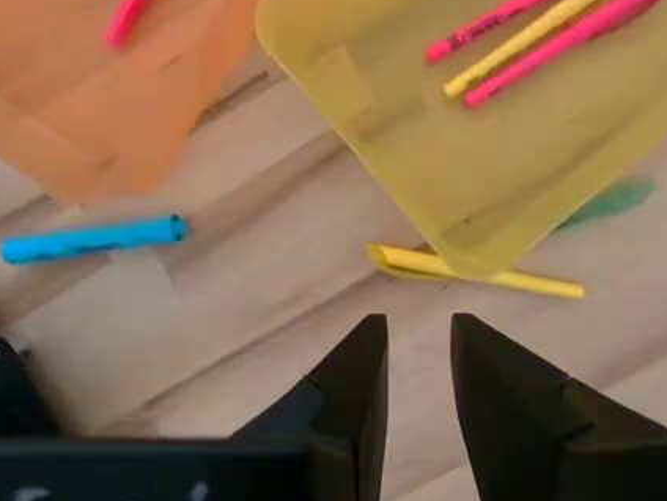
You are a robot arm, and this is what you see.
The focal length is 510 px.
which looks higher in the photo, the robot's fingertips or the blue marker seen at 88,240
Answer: the blue marker seen at 88,240
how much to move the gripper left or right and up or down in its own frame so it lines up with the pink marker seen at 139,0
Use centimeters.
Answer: 16.2 cm to the left, then 9.6 cm up
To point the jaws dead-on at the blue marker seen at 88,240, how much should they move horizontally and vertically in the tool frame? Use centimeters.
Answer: 19.6 cm to the left, then 4.9 cm down
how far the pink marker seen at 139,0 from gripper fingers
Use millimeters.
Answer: ~321 mm
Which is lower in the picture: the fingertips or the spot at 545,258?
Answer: the fingertips
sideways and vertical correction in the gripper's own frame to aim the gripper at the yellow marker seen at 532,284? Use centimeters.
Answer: 8.7 cm to the right, then 7.2 cm down
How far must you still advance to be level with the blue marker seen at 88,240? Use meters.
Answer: ~0.212 m
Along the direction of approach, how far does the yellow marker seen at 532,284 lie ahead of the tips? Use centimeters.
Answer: ~19.6 cm
